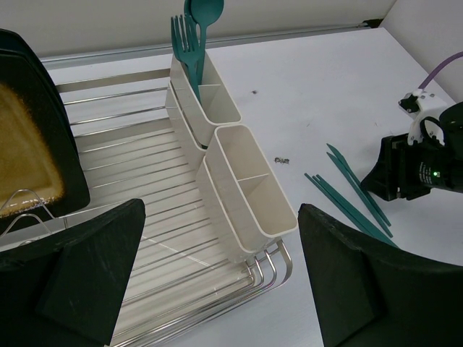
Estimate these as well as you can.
jaw tips to the utensil near (x=203, y=12) forward along the gripper's axis: 27.9 centimeters.
the utensil near (x=203, y=12) side relative to gripper (left/right): Left.
the fork distance along gripper axis: 21.2 centimeters.
end effector tip to the dish rack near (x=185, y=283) distance: 25.5 centimeters.
sideways alignment to the fork: Left by 4.4 centimeters.
